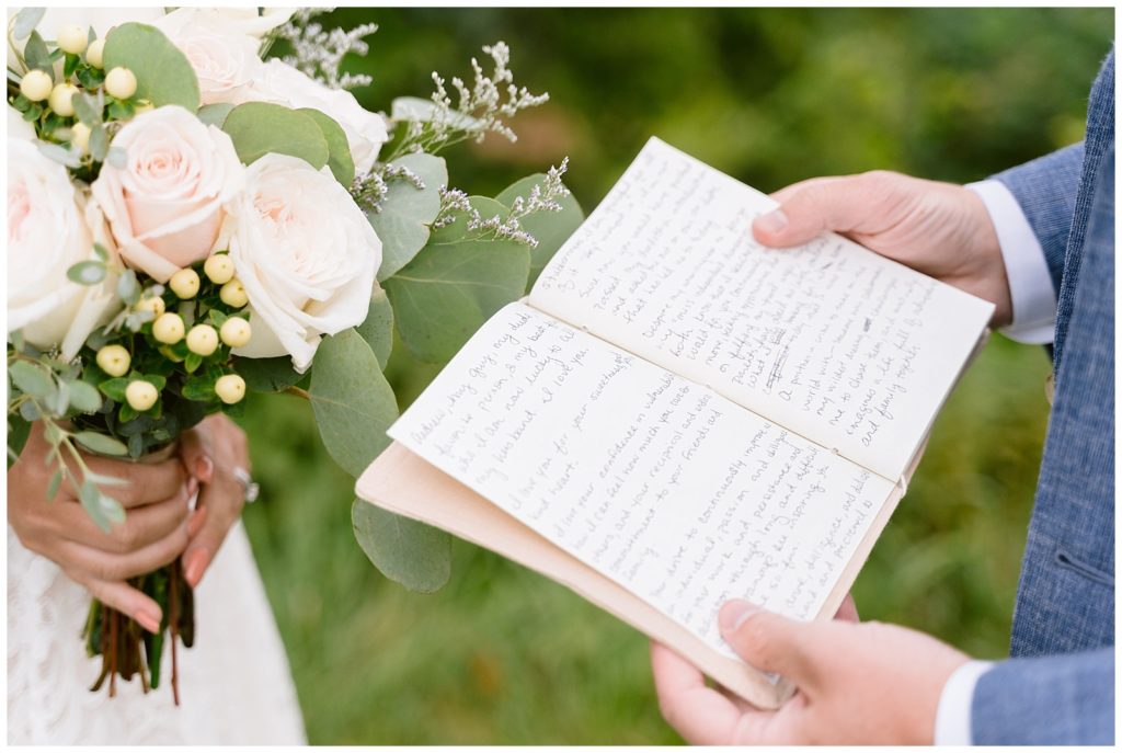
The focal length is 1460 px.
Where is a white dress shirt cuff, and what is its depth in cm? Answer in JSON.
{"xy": [1021, 266], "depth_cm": 75.5}
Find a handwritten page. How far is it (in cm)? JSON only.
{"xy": [642, 471], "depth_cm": 60.4}
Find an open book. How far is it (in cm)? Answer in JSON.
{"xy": [689, 413], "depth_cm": 62.8}
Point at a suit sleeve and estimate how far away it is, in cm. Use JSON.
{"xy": [1048, 200], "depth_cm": 74.8}
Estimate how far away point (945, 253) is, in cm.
74.7
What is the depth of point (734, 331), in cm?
65.7
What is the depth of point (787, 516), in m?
0.61
